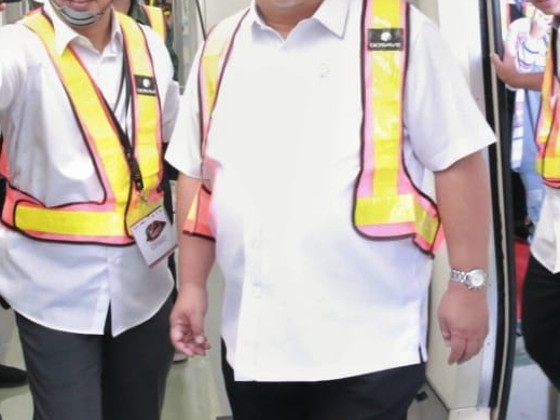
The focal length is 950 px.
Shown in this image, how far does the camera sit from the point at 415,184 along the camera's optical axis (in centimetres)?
228

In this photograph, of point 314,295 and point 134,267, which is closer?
point 314,295

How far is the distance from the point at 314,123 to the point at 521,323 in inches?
62.7

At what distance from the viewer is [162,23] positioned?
4.03 m

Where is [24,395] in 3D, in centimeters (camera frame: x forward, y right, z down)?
(455, -118, 85)

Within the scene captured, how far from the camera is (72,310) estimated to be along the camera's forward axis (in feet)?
8.55

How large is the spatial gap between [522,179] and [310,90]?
2.42m

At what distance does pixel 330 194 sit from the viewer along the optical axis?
221 centimetres

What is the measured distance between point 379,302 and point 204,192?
0.57 m

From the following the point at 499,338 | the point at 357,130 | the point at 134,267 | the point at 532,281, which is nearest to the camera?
the point at 357,130

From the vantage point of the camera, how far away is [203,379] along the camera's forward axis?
4626mm

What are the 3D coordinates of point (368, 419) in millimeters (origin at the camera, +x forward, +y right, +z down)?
(2287, 211, 493)

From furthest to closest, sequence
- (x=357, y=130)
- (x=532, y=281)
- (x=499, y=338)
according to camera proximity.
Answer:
(x=499, y=338) → (x=532, y=281) → (x=357, y=130)

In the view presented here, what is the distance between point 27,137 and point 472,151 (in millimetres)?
1186

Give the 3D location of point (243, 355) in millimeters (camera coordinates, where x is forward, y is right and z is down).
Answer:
(2308, -86, 345)

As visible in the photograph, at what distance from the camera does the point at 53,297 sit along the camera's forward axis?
2.60 meters

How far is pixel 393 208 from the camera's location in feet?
7.26

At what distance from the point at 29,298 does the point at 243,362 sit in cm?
67

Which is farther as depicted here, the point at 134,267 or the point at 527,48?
the point at 527,48

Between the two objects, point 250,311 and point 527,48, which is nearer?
point 250,311

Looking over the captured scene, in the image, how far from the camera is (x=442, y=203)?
2312 millimetres

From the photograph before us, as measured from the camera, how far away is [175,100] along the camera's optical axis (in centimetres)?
295

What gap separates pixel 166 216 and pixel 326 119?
2.51 feet
